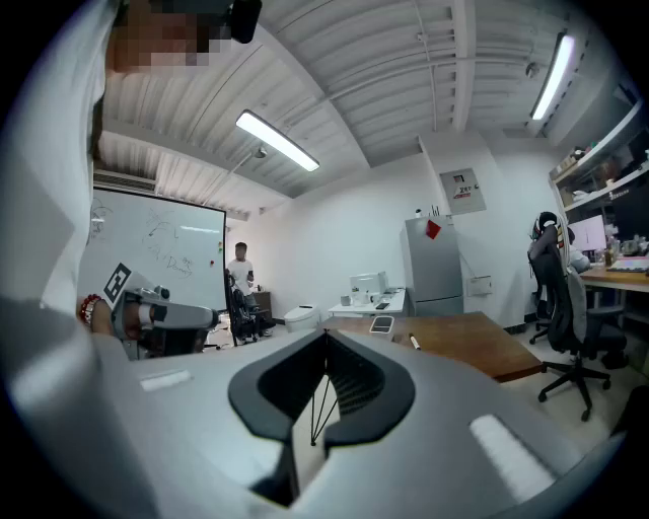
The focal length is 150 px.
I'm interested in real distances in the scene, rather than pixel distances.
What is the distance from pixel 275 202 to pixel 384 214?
2.665 m

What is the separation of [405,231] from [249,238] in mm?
3962

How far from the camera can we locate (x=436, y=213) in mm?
1620

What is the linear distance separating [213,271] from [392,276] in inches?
83.29

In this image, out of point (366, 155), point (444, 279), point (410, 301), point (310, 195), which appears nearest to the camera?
point (444, 279)

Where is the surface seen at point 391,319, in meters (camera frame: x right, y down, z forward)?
(0.313, 0.307, 0.678)

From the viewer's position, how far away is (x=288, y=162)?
2319mm

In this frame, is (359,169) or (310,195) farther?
(310,195)

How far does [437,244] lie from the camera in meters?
1.335

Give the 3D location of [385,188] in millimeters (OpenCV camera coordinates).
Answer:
(907, -1067, 2175)

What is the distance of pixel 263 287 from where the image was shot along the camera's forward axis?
3597 millimetres

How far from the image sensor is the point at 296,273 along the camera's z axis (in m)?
3.023

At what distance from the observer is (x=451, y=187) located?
152.8 cm

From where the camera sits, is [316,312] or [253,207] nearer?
[316,312]

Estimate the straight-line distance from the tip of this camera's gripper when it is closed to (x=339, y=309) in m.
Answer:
1.243

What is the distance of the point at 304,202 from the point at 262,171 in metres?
1.021

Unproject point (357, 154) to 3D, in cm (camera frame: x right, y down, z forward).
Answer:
(45.4, -154.8, 204.4)

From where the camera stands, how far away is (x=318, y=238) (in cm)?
278.0

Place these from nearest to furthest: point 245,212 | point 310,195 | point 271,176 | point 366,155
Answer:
point 366,155 → point 271,176 → point 310,195 → point 245,212

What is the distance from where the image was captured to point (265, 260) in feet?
11.790

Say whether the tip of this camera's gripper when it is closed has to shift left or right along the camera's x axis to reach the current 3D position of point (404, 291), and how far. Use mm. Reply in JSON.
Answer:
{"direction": "right", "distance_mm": 877}

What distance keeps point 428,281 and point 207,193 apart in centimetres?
417.8

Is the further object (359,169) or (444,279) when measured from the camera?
(359,169)

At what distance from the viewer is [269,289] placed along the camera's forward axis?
11.390 feet

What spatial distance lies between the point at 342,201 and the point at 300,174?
0.982 metres

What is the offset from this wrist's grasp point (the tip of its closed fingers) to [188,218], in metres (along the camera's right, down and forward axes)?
(-1.114, -0.360, 0.852)

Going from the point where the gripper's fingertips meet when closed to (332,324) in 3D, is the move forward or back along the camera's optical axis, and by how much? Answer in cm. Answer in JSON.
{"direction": "forward", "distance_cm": 83.9}
